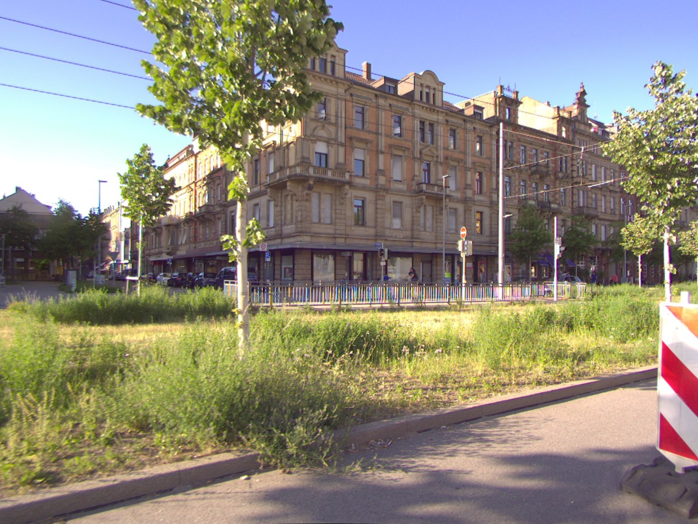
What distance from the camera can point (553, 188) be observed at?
2050 inches

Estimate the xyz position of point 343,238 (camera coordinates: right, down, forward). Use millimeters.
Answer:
(-473, -1855, 35165)

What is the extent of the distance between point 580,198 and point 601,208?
5.81 meters

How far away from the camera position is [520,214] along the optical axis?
41.1 meters

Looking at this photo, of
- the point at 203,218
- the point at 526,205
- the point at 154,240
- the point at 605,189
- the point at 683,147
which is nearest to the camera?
the point at 683,147

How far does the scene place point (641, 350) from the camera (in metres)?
7.17

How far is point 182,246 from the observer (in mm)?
56384

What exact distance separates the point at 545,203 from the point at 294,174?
1269 inches

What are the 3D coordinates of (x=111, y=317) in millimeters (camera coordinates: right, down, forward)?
(-6687, 1492, 11765)

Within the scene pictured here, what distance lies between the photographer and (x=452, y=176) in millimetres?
42877

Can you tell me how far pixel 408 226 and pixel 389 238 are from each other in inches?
98.0

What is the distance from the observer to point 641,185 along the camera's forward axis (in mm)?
10427

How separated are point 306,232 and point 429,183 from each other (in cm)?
1321

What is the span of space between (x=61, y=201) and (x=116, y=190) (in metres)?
49.3

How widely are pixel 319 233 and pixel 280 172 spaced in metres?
5.43

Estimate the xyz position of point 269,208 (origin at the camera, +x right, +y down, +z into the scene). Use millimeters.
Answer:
(-6960, -4521, 37223)

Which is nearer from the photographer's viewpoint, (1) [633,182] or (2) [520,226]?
(1) [633,182]

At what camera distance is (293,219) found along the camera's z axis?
33101 mm

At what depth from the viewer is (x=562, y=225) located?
175 feet

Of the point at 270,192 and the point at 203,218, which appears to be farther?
the point at 203,218

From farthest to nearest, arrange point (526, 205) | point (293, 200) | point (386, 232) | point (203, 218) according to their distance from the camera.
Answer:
1. point (203, 218)
2. point (526, 205)
3. point (386, 232)
4. point (293, 200)

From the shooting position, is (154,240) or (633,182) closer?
(633,182)

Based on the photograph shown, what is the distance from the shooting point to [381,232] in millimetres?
36993
